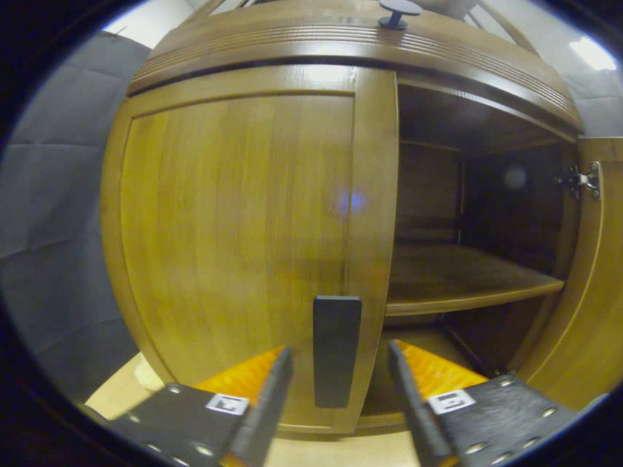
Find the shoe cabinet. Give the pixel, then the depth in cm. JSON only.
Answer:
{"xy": [244, 205], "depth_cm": 15.6}

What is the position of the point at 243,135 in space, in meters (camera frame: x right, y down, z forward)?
(-0.049, -0.077, 0.146)

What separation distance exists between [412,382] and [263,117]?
19.6 centimetres

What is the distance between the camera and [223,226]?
0.526 ft

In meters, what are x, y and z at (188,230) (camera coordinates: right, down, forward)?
(-0.095, -0.002, 0.163)

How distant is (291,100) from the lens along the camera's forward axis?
139 mm

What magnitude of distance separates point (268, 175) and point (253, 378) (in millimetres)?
139

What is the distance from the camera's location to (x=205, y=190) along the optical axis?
0.509ft

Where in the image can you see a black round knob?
[398, 12]

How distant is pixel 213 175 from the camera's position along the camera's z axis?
0.501ft

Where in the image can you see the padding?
(56, 205)

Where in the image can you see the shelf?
(457, 282)

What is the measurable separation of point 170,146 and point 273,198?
0.101 m

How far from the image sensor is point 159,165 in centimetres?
15.2

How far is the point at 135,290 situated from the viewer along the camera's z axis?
0.594ft

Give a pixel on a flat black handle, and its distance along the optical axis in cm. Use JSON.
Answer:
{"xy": [336, 350], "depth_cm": 13.3}

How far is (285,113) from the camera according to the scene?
141mm

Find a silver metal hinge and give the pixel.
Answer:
(584, 180)

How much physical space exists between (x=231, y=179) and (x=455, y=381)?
0.608 feet

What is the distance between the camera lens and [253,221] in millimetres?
158
